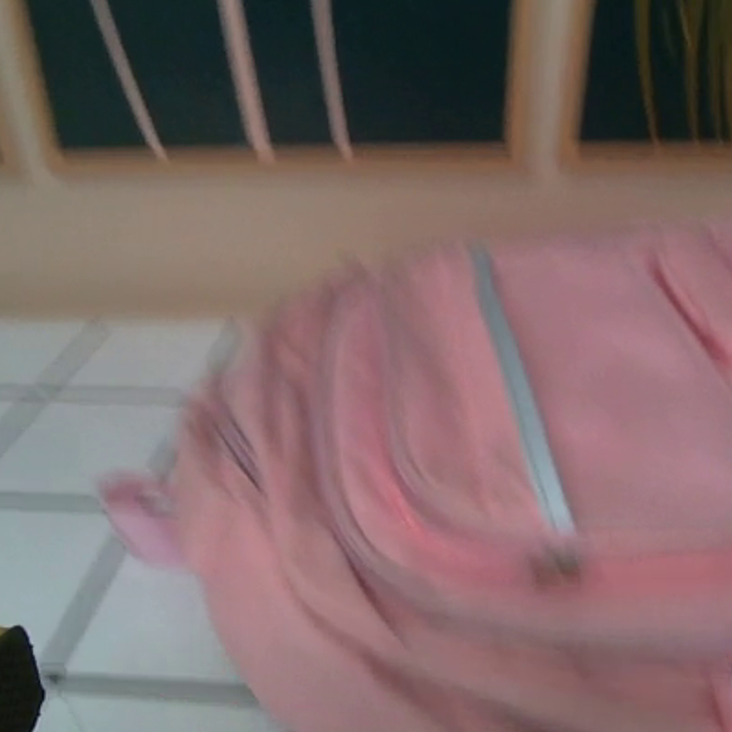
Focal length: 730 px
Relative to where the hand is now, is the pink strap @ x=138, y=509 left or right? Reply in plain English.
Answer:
To bring the tool in line with the pink strap @ x=138, y=509, nudge it left.
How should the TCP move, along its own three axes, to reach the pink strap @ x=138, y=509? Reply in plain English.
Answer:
The TCP reaches the pink strap @ x=138, y=509 after a tool-frame translation of 108 mm to the left, 118 mm down and 200 mm forward.
